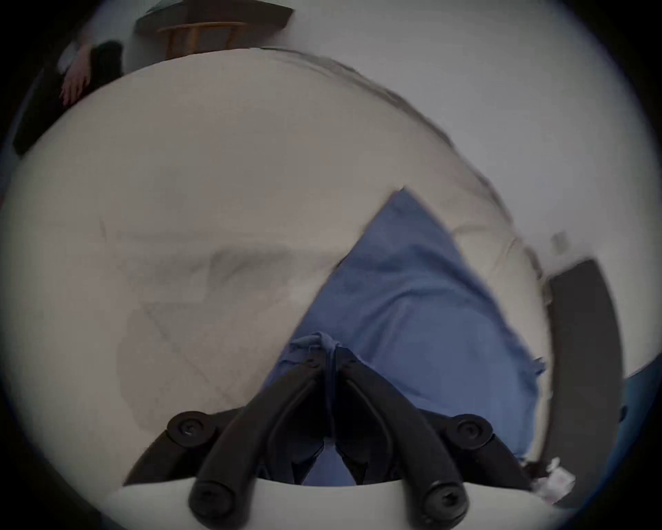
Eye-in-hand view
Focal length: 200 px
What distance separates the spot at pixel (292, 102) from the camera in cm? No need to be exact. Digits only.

25

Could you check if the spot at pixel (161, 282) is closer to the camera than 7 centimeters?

no

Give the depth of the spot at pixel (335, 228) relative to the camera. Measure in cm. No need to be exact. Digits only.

17

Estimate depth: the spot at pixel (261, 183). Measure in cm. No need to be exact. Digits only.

16

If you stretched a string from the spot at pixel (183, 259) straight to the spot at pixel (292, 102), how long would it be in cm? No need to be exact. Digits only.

31

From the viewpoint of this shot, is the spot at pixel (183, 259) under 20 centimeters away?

yes

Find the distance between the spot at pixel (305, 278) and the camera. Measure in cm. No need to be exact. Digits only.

14

